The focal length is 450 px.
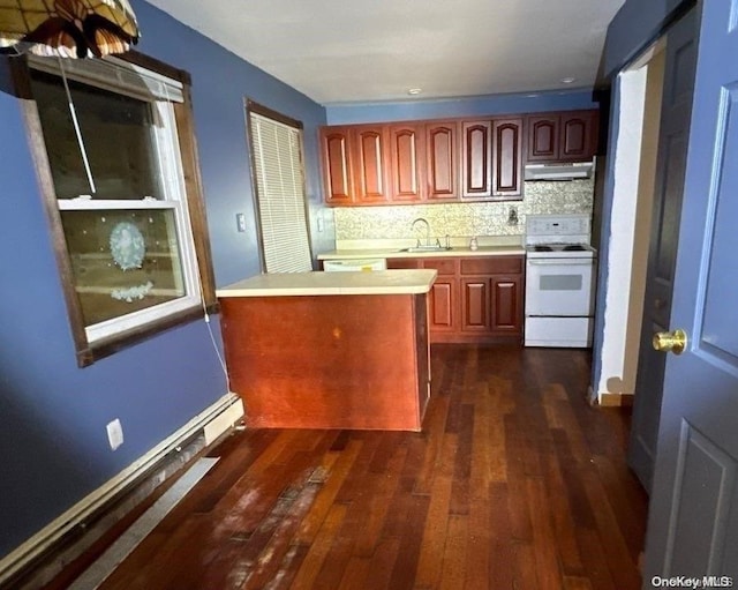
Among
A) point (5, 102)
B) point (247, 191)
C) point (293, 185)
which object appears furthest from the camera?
point (293, 185)

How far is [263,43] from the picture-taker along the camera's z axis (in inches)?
104

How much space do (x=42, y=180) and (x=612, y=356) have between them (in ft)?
9.94

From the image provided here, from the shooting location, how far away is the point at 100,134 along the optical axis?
202cm

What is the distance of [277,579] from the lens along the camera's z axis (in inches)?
63.9

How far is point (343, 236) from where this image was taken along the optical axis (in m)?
4.82

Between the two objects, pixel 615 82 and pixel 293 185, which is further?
pixel 293 185

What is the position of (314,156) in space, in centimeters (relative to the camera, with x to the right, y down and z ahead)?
(-52, -131, 425)

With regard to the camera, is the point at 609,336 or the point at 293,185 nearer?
the point at 609,336

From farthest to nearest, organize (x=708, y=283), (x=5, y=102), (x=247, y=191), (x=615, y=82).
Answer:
1. (x=247, y=191)
2. (x=615, y=82)
3. (x=5, y=102)
4. (x=708, y=283)

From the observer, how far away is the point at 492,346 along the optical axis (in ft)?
13.6

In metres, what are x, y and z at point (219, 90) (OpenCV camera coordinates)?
(-0.88, -1.21, 2.66)

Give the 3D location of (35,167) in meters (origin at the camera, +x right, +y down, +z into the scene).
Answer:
(-1.19, -0.45, 1.60)

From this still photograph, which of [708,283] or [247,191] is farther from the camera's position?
[247,191]

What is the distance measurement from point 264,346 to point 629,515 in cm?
199

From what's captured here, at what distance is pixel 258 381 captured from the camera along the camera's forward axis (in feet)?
9.08

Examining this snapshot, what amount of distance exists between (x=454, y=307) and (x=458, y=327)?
19 cm

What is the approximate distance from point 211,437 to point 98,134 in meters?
1.64

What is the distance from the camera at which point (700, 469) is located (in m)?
1.06

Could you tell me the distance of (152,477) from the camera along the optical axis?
2129 mm

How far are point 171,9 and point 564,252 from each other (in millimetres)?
3258

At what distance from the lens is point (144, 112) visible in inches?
89.1

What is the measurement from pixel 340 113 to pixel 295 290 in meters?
2.69
